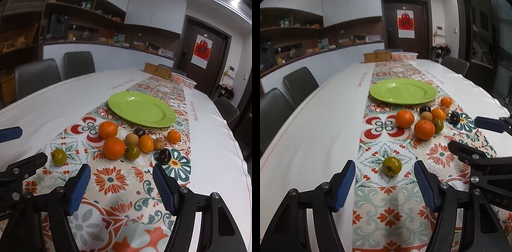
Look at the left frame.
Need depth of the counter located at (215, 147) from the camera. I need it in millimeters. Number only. 308
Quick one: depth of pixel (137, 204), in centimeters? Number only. 14.9
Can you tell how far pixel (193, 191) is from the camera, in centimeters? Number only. 17.7
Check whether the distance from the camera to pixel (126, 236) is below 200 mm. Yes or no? yes
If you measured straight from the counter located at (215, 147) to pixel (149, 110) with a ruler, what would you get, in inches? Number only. 10.1
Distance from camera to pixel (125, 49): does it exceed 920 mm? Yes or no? yes
